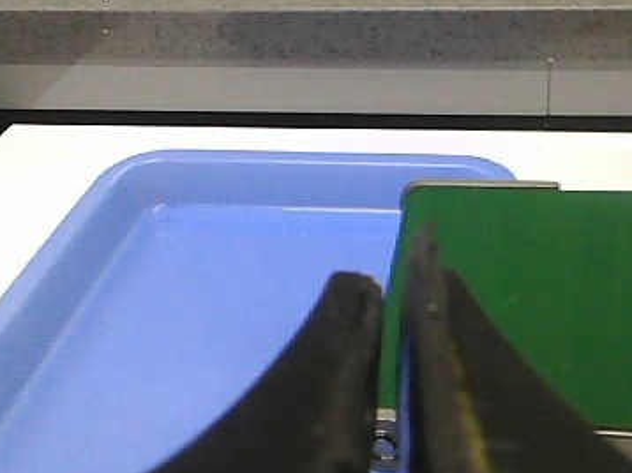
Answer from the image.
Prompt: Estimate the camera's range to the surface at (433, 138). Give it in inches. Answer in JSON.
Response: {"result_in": 24.3}

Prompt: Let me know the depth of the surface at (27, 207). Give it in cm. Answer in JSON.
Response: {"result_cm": 59.7}

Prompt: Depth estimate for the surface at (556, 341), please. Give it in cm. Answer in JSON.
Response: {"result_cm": 34.4}

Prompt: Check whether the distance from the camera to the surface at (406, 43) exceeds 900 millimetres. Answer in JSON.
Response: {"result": false}

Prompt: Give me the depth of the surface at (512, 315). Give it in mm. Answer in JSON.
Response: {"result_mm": 360}

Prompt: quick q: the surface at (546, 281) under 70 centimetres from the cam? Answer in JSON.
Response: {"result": true}

